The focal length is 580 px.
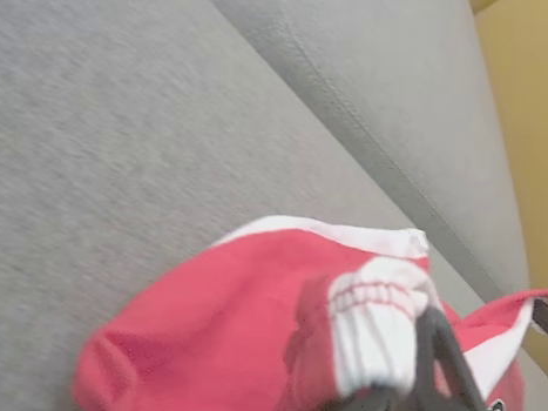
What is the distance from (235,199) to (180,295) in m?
0.075

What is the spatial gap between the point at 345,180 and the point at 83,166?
0.612ft

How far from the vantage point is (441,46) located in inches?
31.68

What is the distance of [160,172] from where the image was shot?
0.735 feet

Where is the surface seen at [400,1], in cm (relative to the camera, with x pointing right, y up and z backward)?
(16.0, 25.6, -73.8)

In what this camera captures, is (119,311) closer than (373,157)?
Yes

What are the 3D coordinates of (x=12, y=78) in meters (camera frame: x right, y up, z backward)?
(-0.077, 0.037, -0.197)

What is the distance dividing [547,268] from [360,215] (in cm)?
62.5

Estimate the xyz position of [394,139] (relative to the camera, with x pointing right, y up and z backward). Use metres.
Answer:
(0.121, 0.067, -0.575)

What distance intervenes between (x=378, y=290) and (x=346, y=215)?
0.241 meters

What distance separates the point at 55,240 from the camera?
179mm

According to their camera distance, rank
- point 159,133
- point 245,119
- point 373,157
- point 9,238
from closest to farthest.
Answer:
point 9,238, point 159,133, point 245,119, point 373,157

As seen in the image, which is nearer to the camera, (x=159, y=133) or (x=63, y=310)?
(x=63, y=310)

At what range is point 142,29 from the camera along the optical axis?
26.4 centimetres

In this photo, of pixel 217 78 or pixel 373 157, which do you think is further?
pixel 373 157

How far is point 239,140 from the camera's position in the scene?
27.7 centimetres

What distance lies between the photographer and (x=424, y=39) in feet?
2.436

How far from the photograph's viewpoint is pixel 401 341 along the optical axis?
0.079m

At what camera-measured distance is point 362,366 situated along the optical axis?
76 mm

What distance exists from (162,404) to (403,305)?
0.099 meters

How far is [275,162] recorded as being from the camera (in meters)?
0.292

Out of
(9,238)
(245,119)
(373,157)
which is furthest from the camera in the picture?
(373,157)

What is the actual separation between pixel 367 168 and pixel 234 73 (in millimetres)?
281
